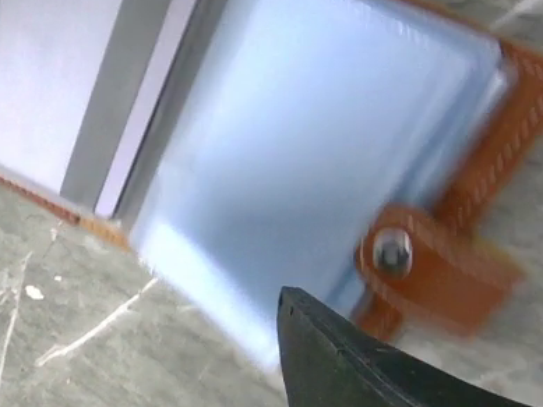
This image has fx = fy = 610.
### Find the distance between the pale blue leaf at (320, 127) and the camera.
About 0.153 m

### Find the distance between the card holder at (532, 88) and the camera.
About 0.142 m

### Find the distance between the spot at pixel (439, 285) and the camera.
About 0.142 m

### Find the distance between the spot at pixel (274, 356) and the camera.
About 0.166 m

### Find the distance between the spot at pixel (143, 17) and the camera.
About 0.159 m

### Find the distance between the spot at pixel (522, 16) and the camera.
About 0.148 m

